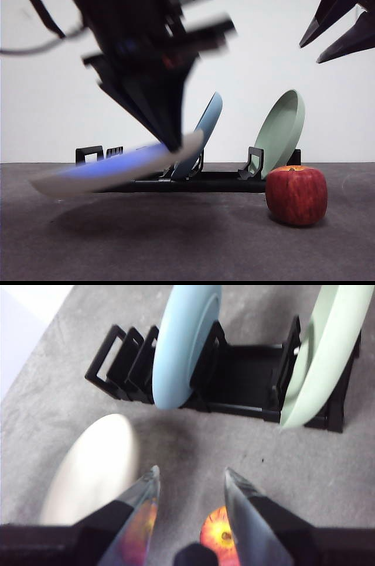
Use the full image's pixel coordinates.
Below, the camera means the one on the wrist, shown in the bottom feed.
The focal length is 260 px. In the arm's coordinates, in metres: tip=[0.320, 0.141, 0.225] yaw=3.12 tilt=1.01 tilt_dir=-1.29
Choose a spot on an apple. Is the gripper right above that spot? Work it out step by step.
Apple: at (220, 534)
Going straight down, the gripper lands at: (270, 541)
Gap right in the image ≈ -0.039 m
Gap up in the image ≈ 0.000 m
Image right, in the arm's axes = (cos(yaw), sin(yaw)) = (cos(3.12), sin(3.12)) = (-1.000, 0.022)
Image up, in the arm's axes = (-sin(yaw), cos(yaw)) = (-0.022, -1.000)
Move = gap right · image right + gap up · image up = -0.039 · (-1.000, 0.022) + 0.000 · (-0.022, -1.000) = (0.039, -0.001) m
Goal = tip + move = (0.320, 0.141) + (0.039, -0.001) = (0.359, 0.140) m
Distance to move = √(0.039² + (-0.001)²) = 0.039 m
Lined up (within 0.02 m)? 0.039 ≥ 0.02, so no
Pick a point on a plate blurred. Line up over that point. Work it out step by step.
Plate blurred: at (94, 467)
Going straight down, the gripper lands at: (270, 541)
Gap right in the image ≈ -0.243 m
Gap up in the image ≈ 0.114 m
Image right, in the arm's axes = (cos(yaw), sin(yaw)) = (cos(3.12), sin(3.12)) = (-1.000, 0.022)
Image up, in the arm's axes = (-sin(yaw), cos(yaw)) = (-0.022, -1.000)
Move = gap right · image right + gap up · image up = -0.243 · (-1.000, 0.022) + 0.114 · (-0.022, -1.000) = (0.240, -0.119) m
Goal = tip + move = (0.320, 0.141) + (0.240, -0.119) = (0.560, 0.022) m
Distance to move = √(0.240² + (-0.119)²) = 0.268 m
Already lined up (within 0.02 m)? 0.268 ≥ 0.02, so no
